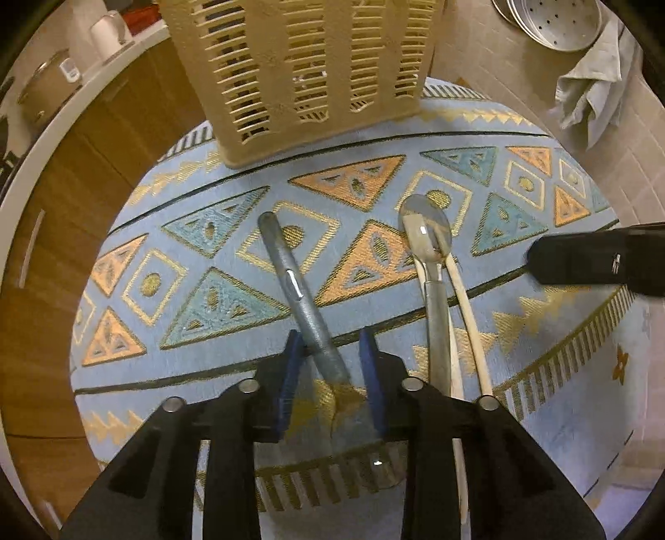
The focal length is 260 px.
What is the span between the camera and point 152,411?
0.377 feet

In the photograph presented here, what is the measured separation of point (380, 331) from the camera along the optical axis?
5.12 inches

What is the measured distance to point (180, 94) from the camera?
0.644m

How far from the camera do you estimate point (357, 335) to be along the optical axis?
130 mm

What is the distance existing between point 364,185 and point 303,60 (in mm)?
94

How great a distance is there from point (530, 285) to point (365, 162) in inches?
5.74

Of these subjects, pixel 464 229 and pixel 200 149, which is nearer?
pixel 464 229

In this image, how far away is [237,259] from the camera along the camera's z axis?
147 millimetres

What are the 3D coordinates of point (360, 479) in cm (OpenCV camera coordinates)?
(1.5, 10.7, 10.2)

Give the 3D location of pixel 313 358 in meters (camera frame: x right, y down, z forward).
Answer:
(-0.009, 0.043, 0.126)

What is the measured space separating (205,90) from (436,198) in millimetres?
165

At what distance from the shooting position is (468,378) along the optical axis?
11.8 centimetres

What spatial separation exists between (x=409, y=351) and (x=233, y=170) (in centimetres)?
17.3

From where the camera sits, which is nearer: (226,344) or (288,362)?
(288,362)

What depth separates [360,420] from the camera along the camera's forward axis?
114 mm

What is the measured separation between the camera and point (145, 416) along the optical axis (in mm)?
113

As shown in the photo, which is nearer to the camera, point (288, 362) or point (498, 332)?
point (288, 362)
